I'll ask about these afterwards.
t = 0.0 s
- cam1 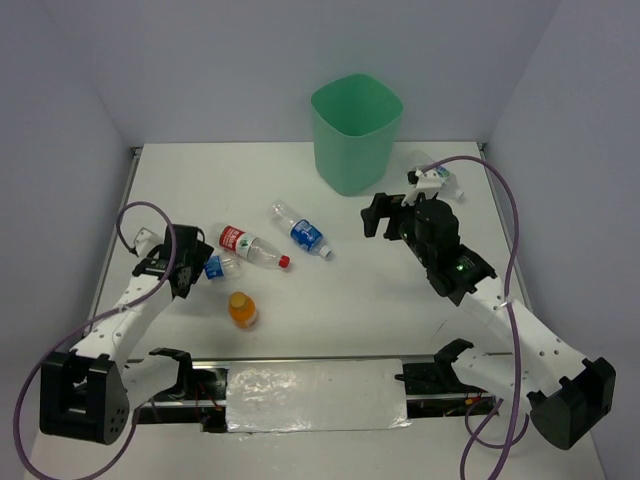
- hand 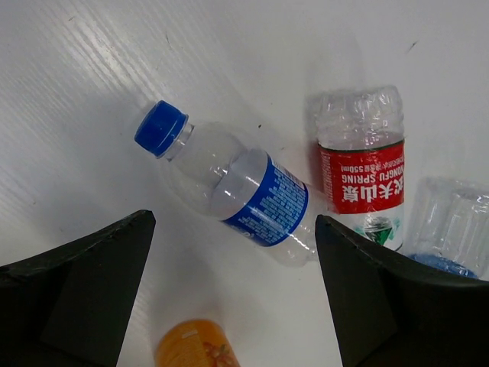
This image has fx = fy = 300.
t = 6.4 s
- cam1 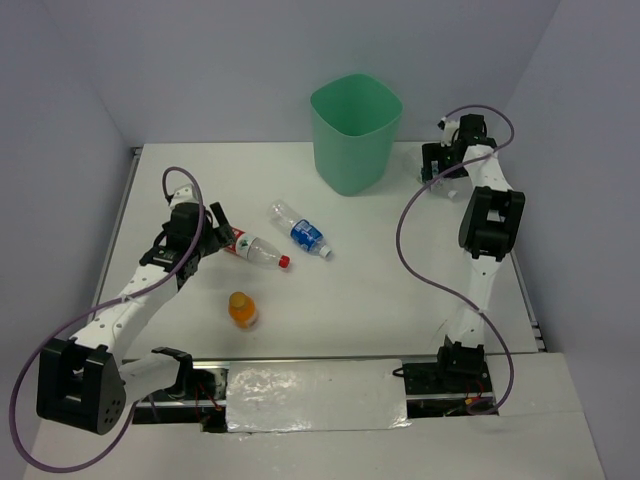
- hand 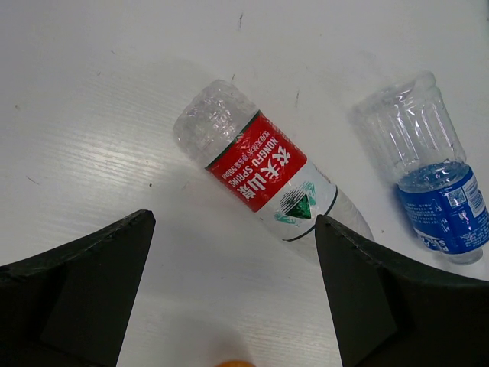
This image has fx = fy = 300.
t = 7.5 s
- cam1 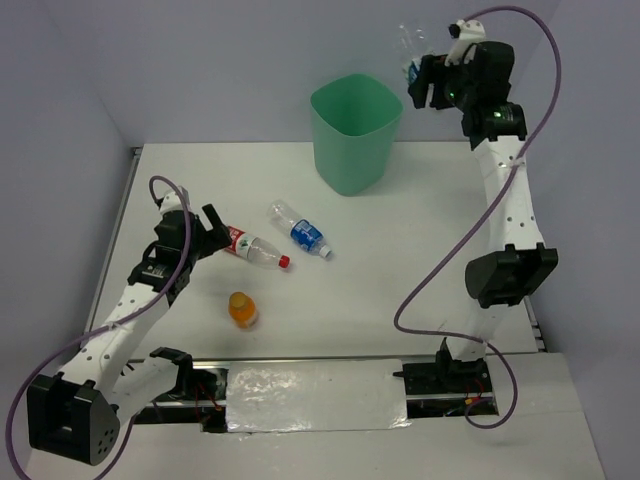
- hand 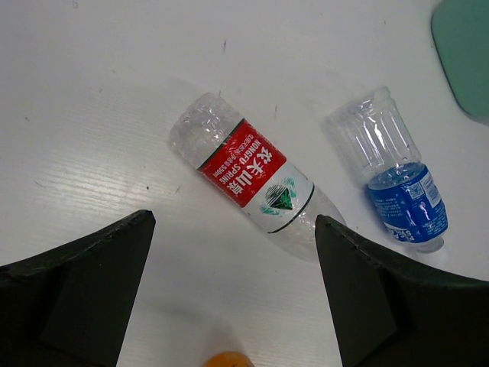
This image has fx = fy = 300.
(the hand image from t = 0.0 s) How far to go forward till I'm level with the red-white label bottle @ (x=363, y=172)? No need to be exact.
Approximately 6 cm.
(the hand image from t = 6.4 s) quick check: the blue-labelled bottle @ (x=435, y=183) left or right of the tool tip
The blue-labelled bottle @ (x=435, y=183)? right.
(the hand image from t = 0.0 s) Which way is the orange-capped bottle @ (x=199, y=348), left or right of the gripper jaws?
The orange-capped bottle @ (x=199, y=348)? left.
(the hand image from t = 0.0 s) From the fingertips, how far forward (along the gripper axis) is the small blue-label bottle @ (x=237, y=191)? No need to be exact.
3 cm or so.
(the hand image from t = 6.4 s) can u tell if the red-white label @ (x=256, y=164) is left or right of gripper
The red-white label @ (x=256, y=164)? right.
